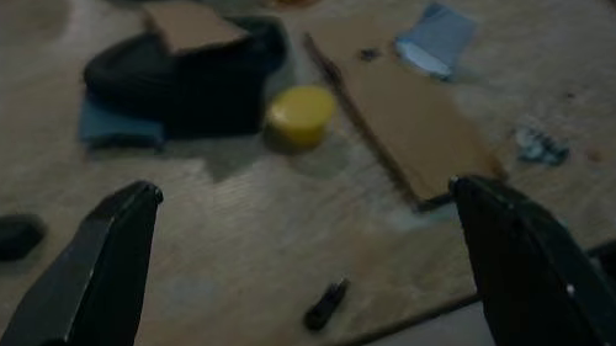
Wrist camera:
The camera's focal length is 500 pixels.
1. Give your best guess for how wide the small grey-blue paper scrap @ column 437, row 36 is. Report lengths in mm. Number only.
31
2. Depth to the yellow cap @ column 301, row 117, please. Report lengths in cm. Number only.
22.9
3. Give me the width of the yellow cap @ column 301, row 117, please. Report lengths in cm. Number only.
2.9
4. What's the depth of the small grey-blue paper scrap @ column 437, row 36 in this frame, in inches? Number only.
10.9
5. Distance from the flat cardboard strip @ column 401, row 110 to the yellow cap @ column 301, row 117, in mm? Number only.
50
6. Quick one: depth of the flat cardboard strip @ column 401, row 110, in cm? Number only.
24.0
